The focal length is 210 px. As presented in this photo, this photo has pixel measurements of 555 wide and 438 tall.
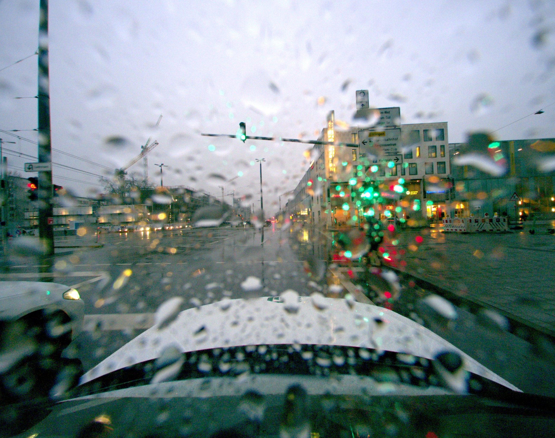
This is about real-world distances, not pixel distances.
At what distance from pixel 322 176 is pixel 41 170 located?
143 feet

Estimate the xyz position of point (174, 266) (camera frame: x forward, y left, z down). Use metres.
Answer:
(7.04, 3.62, 1.64)

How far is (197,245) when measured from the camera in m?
12.4

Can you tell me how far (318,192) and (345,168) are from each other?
42.3 m

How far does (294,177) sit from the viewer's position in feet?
183

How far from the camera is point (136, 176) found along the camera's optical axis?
7980 cm

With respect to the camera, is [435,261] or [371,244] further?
[435,261]

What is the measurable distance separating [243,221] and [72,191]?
29.0 meters

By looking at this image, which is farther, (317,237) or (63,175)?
(317,237)

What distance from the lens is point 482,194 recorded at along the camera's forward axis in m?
16.0

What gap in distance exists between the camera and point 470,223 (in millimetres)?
14541

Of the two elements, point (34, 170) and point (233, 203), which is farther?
point (233, 203)

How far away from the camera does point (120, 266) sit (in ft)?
23.9

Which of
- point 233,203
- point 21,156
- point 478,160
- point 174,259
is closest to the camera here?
point 174,259

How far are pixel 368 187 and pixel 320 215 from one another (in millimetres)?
12620

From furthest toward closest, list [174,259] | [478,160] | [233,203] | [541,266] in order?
[478,160] → [233,203] → [174,259] → [541,266]

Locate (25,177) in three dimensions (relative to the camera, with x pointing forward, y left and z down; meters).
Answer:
(9.47, 11.67, -1.81)

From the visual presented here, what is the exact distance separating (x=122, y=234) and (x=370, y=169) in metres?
60.0

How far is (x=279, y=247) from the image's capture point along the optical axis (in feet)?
36.7

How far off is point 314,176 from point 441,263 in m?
52.5

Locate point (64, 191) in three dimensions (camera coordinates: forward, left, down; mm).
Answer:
(10176, 10629, -1273)

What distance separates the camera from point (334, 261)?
7.42 metres

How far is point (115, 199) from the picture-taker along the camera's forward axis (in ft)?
240
